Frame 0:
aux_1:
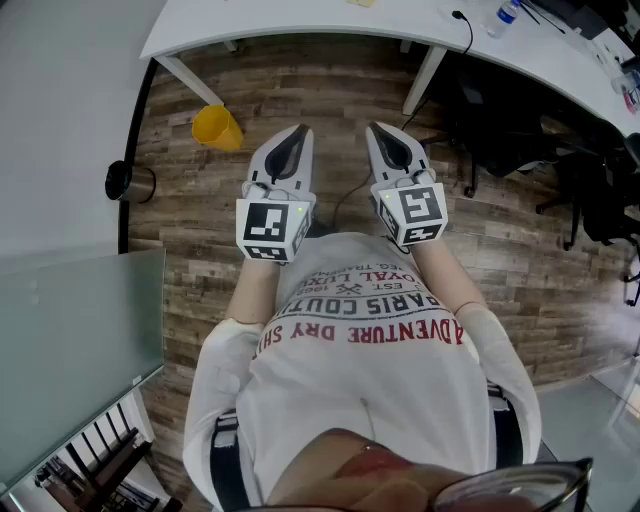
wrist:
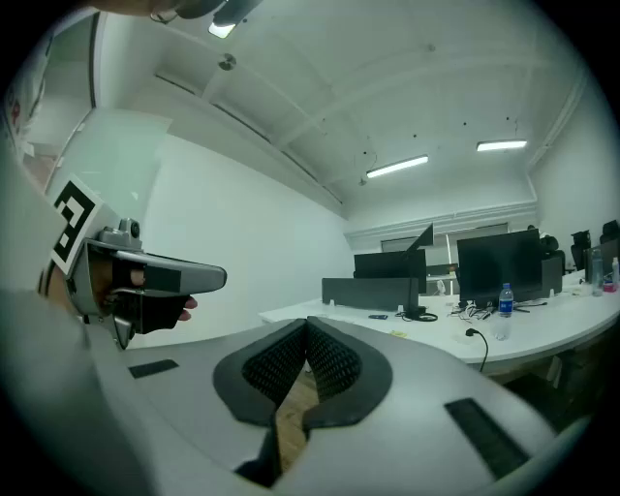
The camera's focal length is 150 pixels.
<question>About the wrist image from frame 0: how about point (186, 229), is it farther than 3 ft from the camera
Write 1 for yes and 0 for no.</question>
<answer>1</answer>
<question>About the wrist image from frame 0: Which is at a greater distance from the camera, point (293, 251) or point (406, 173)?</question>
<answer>Point (406, 173)</answer>
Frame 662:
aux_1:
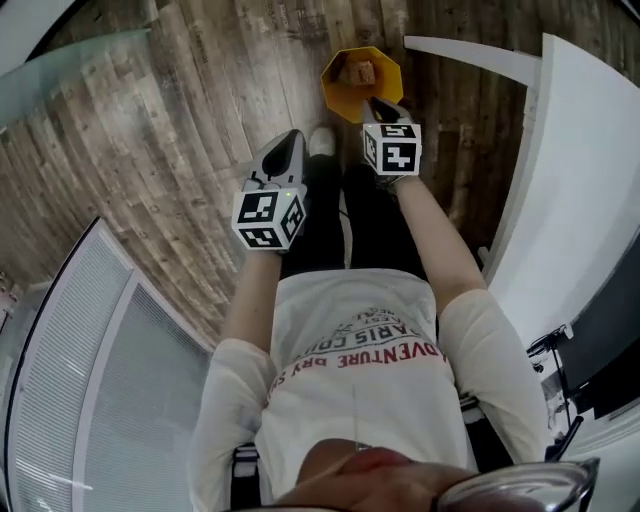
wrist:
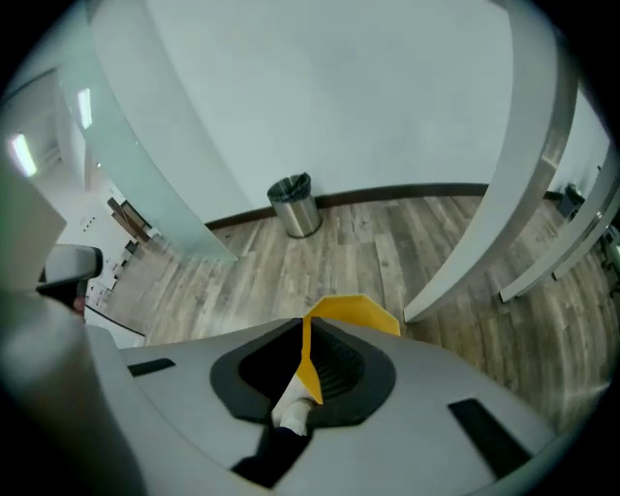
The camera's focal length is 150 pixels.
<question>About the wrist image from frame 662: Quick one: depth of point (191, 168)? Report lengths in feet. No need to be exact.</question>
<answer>Roughly 3 ft</answer>
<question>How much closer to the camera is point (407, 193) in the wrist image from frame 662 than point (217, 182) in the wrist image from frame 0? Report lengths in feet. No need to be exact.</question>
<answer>2 ft</answer>
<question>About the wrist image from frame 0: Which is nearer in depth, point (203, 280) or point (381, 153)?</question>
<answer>Point (203, 280)</answer>
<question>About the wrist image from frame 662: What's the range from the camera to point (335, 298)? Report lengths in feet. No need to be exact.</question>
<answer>Roughly 1 ft</answer>
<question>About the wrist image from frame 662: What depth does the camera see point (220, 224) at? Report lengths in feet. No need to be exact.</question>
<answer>Roughly 4 ft</answer>
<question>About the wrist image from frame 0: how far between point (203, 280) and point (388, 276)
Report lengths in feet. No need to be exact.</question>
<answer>Roughly 4 ft</answer>
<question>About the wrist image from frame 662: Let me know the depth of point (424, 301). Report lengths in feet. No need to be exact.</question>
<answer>Roughly 1 ft</answer>
